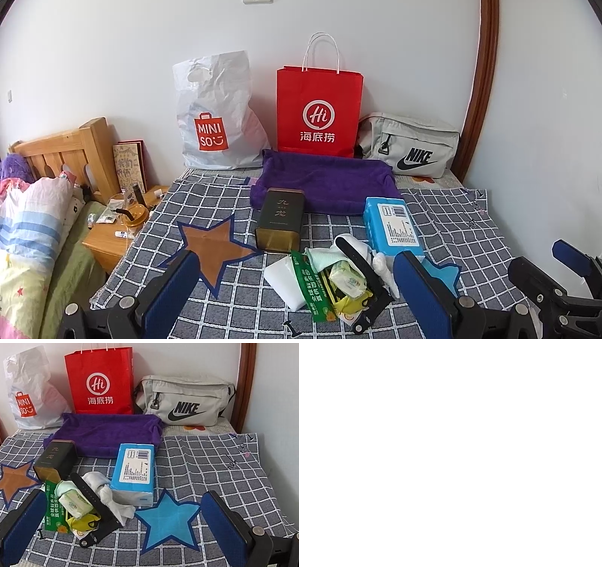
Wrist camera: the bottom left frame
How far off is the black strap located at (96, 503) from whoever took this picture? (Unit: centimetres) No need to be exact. 35 cm
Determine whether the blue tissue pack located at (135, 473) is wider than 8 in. no
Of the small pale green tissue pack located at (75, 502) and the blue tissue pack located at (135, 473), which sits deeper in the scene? the blue tissue pack
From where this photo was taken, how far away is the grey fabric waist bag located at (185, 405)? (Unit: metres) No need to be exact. 0.61 m
